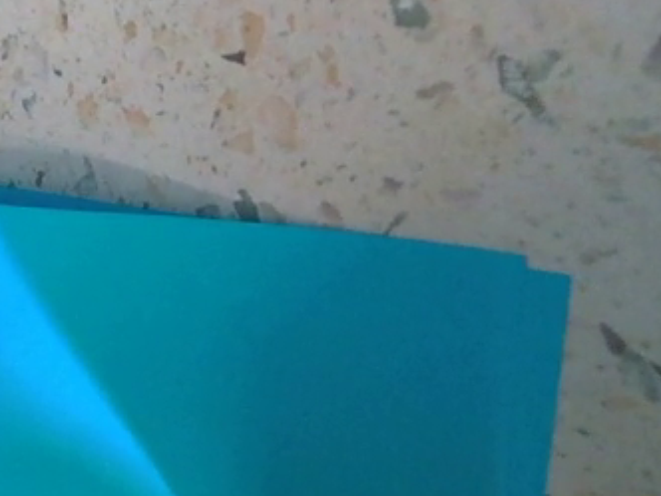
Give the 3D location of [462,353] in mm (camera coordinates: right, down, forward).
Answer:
(12, 10, 71)

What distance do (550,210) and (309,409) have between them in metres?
0.033

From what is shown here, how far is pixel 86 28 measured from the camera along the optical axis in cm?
9.3

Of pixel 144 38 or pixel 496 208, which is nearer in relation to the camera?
pixel 496 208

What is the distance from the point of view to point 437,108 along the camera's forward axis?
2.71 inches

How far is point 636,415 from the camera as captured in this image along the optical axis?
63mm

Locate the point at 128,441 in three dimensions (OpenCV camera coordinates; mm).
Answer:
(-26, 25, 99)

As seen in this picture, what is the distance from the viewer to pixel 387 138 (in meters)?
0.072

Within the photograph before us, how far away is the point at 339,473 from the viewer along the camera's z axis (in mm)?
81

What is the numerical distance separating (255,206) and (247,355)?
0.054 feet

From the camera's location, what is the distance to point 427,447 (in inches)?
2.93

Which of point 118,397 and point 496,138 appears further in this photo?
point 118,397

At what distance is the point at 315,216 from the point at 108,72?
0.109ft

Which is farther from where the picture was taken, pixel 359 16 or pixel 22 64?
pixel 22 64

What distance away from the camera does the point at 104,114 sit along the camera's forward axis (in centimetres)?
9.4

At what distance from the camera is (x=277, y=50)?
0.077 meters

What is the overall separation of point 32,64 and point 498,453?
0.244 feet

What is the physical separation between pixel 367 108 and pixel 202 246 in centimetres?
2.5

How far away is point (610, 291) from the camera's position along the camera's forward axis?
0.206ft

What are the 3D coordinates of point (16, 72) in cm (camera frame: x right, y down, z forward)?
(-4.2, -2.3, 10.2)
